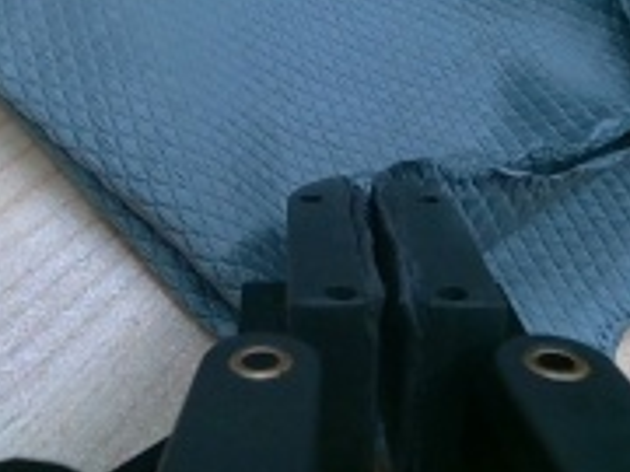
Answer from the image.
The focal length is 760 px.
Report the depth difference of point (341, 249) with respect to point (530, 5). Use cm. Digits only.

-6.2

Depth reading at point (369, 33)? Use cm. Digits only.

13.5

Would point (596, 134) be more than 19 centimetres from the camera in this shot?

nope

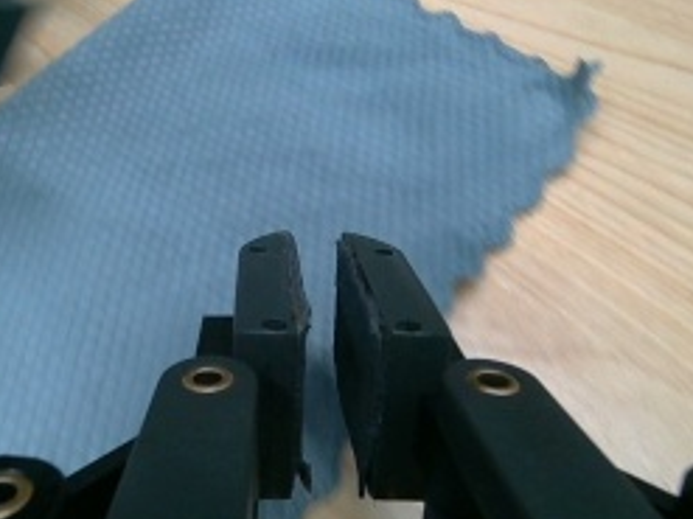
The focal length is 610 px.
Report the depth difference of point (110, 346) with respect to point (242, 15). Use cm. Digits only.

-5.8

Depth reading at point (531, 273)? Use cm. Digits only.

13.7

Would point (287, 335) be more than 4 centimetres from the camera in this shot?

yep

